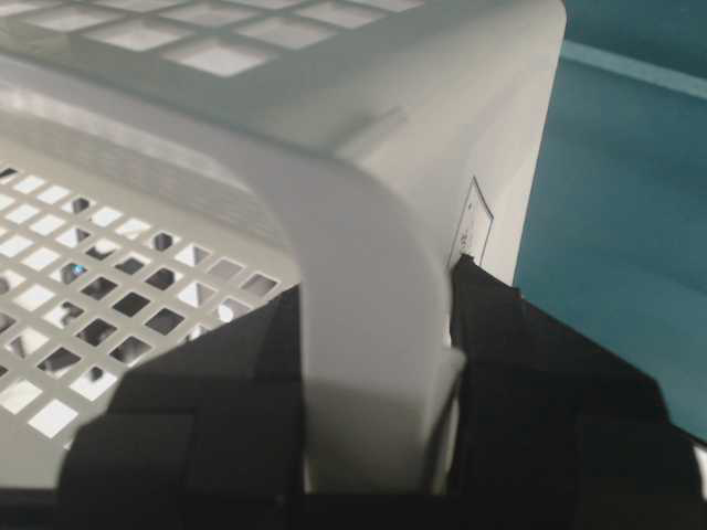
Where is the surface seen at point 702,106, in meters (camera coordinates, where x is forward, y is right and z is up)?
(0.512, 0.252, 0.121)

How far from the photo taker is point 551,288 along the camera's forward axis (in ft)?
2.129

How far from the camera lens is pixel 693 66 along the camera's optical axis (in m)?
0.504

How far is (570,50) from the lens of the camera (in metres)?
0.554

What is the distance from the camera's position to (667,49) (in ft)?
1.674

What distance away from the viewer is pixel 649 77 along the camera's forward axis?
1.734ft

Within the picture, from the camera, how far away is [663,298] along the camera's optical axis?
58.3 centimetres

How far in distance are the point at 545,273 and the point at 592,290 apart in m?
0.045

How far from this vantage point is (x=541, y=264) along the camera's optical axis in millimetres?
645

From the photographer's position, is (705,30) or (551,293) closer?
(705,30)

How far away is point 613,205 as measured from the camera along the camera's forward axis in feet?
1.899

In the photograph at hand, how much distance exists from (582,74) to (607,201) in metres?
0.103

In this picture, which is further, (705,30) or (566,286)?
(566,286)

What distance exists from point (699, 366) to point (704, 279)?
7.8cm

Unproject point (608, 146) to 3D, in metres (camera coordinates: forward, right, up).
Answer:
(0.565, 0.204, 0.102)

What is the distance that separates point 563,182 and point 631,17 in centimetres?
13.9

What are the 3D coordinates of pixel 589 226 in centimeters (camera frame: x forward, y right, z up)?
(60.0, 20.1, 4.0)

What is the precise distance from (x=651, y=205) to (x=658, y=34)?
12.8 centimetres

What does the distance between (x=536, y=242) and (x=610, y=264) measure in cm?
6.7

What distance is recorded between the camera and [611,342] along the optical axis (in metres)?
0.631
